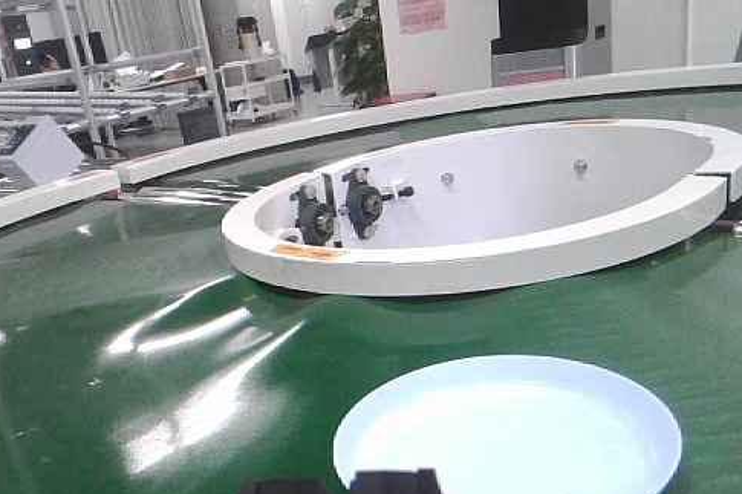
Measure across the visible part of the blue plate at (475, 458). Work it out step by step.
True size: about 17.9 cm
Edge pixels: (334, 458), (681, 458)
Apparent size = 681 - 334 = 347 px
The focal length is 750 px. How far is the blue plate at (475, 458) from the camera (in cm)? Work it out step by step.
Distance = focal length * true size / apparent size = 750 * 17.9 / 347 = 38.7 cm
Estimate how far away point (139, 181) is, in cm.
144.1
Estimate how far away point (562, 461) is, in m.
0.410
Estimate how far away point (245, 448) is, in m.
0.479
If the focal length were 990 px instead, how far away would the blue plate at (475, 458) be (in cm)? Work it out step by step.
Distance = focal length * true size / apparent size = 990 * 17.9 / 347 = 51.1 cm
